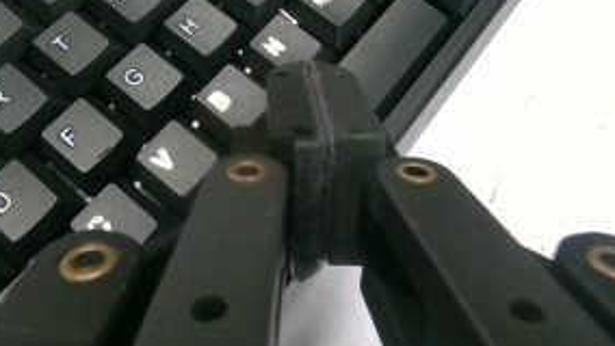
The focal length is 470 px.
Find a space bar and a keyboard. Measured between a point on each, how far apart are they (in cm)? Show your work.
Space bar: pixel (386, 59), depth ≈ 11.6 cm
Keyboard: pixel (44, 59), depth ≈ 10.9 cm
Offset in the image plane ≈ 8.1 cm
Depth offset = 11.6 − 10.9 = 0.7 cm
Total distance = √(offset in the image plane² + depth offset²) = √(8.1² + 0.7²) = 8.1 cm
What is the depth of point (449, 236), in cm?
6.4
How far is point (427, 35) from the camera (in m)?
0.119
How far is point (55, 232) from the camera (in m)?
0.098
